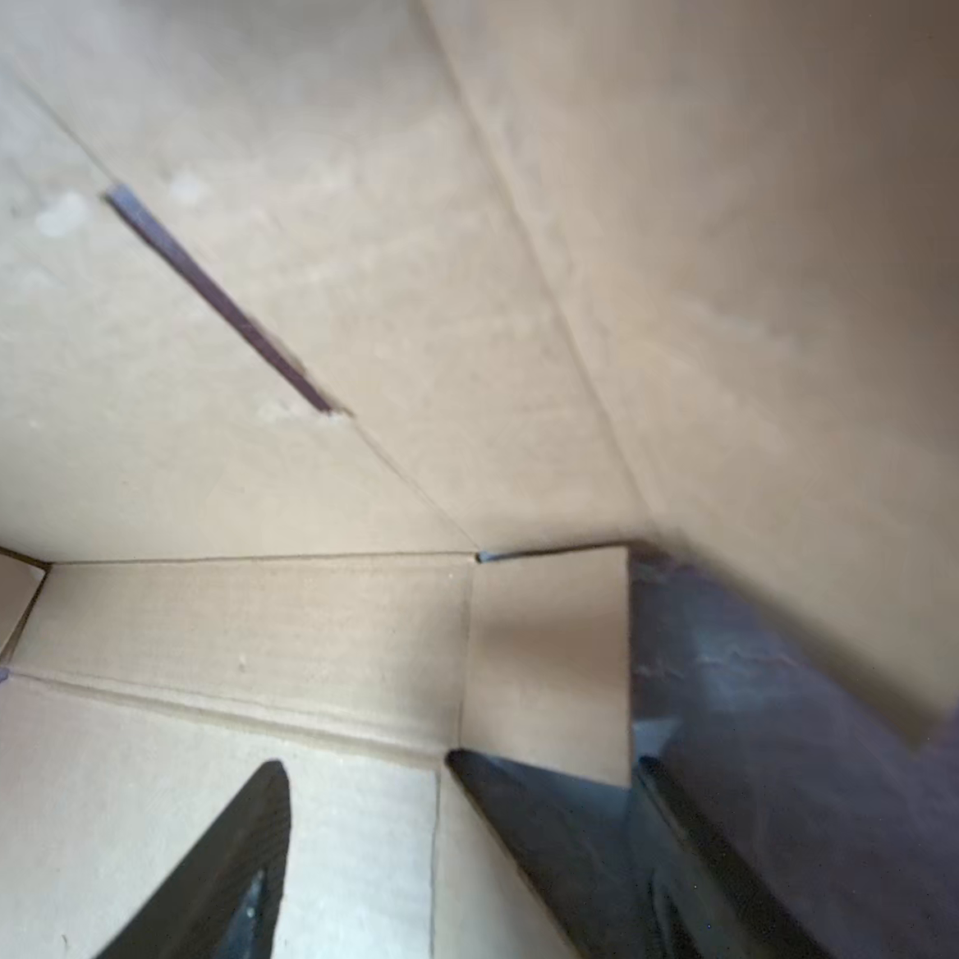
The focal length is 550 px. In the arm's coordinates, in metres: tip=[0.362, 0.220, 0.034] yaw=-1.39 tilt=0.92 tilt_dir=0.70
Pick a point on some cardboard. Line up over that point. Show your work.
Cardboard: at (545, 713)
Where the gripper would land: (501, 774)
Error right in the picture ≈ 0.012 m
Error up in the picture ≈ 0.011 m
Picture right, in the arm's axes = (cos(yaw), sin(yaw)) = (cos(-1.39), sin(-1.39)) = (0.180, -0.984)
Picture up, in the arm's axes = (-sin(yaw), cos(yaw)) = (0.984, 0.180)
Move = error right × picture right + error up × picture up = 0.012 × (0.180, -0.984) + 0.011 × (0.984, 0.180) = (0.013, -0.010) m
Goal = tip + move = (0.362, 0.220) + (0.013, -0.010) = (0.375, 0.210) m
Length of the move = √(0.013² + (-0.010)²) = 0.016 m
Lined up already (within 0.02 m)? 0.016 < 0.02, so yes
